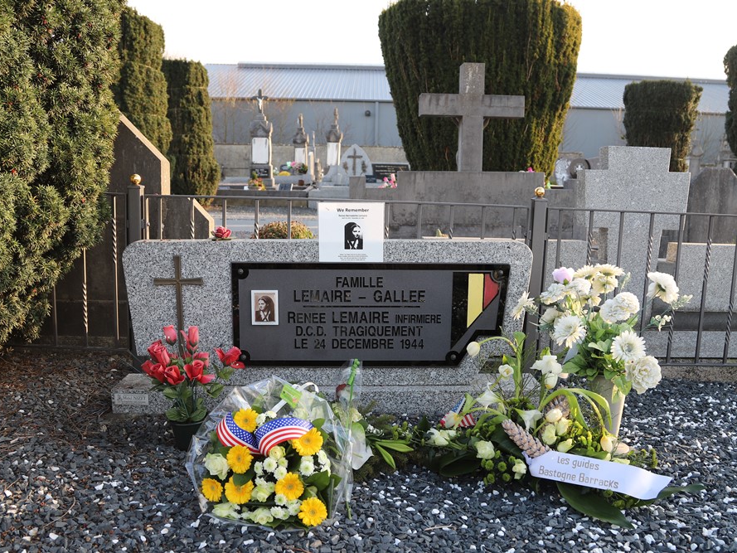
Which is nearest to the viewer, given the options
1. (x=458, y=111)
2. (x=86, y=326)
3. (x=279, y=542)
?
(x=279, y=542)

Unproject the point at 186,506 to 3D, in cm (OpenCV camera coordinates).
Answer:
(-69, 88, 255)

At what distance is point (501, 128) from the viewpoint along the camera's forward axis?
1205 centimetres

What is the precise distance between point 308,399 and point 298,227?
13.6 ft

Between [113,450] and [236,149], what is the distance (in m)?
32.6

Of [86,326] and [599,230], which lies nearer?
[86,326]

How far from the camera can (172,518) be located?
247 centimetres

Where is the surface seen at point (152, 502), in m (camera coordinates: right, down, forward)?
(-0.84, 0.88, 2.59)

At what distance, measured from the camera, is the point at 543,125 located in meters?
12.3

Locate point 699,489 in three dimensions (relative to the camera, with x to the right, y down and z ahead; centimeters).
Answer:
(140, 90, 284)

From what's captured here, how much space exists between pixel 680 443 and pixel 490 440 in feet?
3.81

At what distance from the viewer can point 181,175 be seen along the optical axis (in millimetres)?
16754

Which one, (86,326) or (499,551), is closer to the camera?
(499,551)

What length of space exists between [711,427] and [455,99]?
591 centimetres

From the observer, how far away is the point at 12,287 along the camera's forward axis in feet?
11.8

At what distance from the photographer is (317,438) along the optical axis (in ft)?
7.95

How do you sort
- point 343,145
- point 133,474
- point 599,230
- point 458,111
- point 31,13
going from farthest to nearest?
point 343,145, point 458,111, point 599,230, point 31,13, point 133,474

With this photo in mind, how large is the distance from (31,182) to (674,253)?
459cm

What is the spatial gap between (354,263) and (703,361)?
2.84m

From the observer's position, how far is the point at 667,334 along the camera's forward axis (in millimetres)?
5001

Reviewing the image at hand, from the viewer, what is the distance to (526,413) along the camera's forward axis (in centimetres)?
291

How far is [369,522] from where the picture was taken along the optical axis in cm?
248

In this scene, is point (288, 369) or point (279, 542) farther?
point (288, 369)
